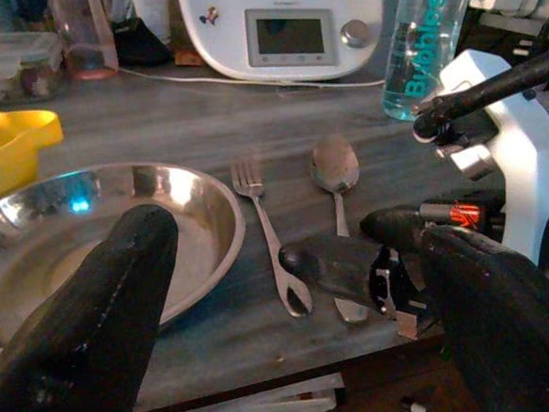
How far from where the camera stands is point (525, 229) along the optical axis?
0.431 ft

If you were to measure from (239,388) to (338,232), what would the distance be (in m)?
0.117

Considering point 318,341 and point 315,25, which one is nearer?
point 318,341

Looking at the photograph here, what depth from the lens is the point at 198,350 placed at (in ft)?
0.589

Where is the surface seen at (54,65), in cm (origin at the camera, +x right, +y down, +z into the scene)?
(-28.0, -18.0, 48.4)

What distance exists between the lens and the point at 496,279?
70 millimetres

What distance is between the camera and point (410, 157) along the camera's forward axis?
35.2 centimetres

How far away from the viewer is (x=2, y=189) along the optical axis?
23.3 centimetres

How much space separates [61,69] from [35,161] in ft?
1.164

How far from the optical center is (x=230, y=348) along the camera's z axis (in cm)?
18.1

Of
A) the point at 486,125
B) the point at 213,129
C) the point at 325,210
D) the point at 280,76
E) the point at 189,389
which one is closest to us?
the point at 486,125

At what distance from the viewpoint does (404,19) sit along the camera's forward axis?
391 millimetres

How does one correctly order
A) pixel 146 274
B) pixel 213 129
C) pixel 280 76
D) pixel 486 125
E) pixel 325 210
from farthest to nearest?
1. pixel 280 76
2. pixel 213 129
3. pixel 325 210
4. pixel 486 125
5. pixel 146 274

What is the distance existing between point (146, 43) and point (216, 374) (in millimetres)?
575

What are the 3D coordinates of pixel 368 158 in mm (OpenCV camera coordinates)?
(87, -44, 349)

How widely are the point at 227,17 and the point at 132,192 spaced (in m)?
0.343

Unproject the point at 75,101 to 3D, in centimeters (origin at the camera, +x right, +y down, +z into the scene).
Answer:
(-25.0, -13.2, 47.6)

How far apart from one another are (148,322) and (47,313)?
2.3cm

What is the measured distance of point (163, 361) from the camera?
0.174 m

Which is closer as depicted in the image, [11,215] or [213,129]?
[11,215]

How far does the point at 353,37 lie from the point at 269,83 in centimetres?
13.0

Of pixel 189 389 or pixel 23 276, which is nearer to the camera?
pixel 189 389

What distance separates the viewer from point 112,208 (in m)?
0.256
